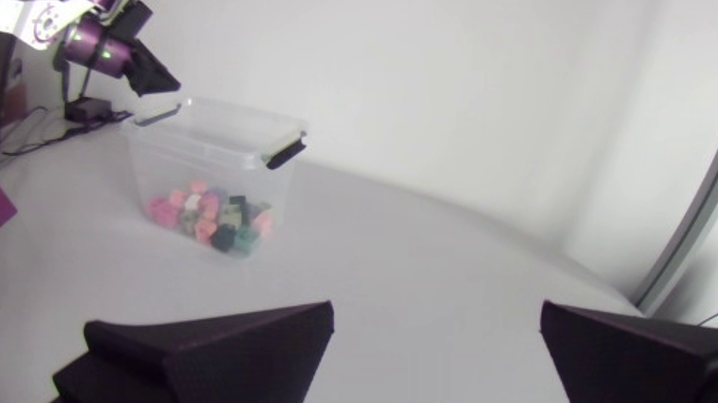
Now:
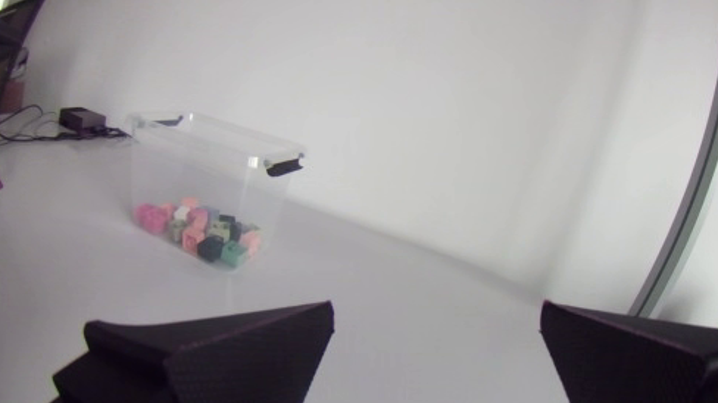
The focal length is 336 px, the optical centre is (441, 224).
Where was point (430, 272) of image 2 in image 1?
[447, 233]
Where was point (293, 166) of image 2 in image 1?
[295, 149]
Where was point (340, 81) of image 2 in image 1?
[345, 37]
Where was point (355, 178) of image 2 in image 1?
[369, 135]
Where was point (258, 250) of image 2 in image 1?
[271, 230]
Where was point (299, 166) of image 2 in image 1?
[302, 147]
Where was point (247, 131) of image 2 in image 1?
[249, 110]
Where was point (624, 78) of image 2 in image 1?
[653, 27]
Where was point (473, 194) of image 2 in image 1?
[491, 148]
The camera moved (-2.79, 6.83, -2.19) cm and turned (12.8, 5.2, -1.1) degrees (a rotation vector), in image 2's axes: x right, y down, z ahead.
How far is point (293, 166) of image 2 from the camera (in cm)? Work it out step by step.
Same point in image 1: (295, 149)
Lens distortion: too large to triangulate
Depth ≈ 44.4 cm
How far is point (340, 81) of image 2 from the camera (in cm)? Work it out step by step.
Same point in image 1: (345, 37)
Lens distortion: too large to triangulate
Depth ≈ 71.4 cm
